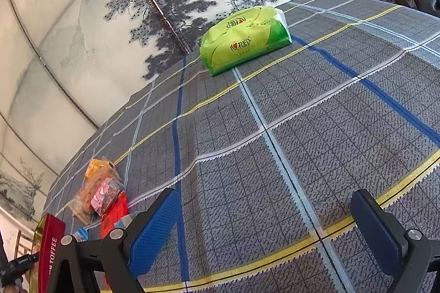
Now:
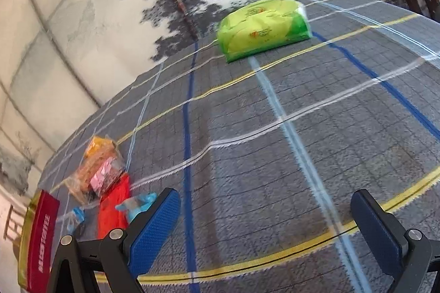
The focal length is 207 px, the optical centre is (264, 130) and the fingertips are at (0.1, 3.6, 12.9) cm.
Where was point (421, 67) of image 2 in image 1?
[402, 59]
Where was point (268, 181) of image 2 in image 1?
[251, 191]
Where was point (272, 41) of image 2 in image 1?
[253, 51]
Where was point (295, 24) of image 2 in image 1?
[273, 31]
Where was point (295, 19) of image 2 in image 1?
[274, 27]
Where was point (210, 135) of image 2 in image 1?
[197, 149]
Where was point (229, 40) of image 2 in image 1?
[211, 54]
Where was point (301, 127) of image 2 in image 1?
[281, 134]
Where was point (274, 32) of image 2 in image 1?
[254, 42]
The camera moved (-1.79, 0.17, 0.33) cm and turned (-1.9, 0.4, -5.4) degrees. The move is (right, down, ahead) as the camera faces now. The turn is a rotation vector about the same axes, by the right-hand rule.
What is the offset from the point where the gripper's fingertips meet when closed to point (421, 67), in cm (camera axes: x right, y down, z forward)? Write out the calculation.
Match in image 1: (402, 59)
Lens distortion: too large to triangulate
Estimated depth ≈ 17.0 cm
Right of the camera ≈ 17.0 cm
Down from the camera ≈ -6.9 cm
Offset = (right, down, depth) − fingertips = (17.0, -6.9, 17.0) − (0.1, 3.6, 12.9) = (16.9, -10.5, 4.1) cm
Would the fingertips close on that exact spot? no
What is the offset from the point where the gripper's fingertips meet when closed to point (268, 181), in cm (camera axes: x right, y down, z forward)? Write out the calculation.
Match in image 1: (251, 191)
Lens distortion: small
Without the rotation = (251, 191) rotated by (1.9, -0.4, 5.4) degrees = (244, 182)
Shift in x = 244 − 268 = -24 px
Pixels from centre = 244 − 264 = -20 px
Depth = (focal length × move right − pixels from centre × move ahead) / shift = (207 × (-1.79) − (-20) × 0.33) / (-24) = (-370.53 − (-6.6)) / (-24) = -363.93 / (-24) = 15.2 cm
Right of the camera ≈ 0.3 cm
Down from the camera ≈ 3.9 cm
Offset = (right, down, depth) − fingertips = (0.3, 3.9, 15.2) − (0.1, 3.6, 12.9) = (0.2, 0.3, 2.3) cm
Would the fingertips close on that exact spot? no
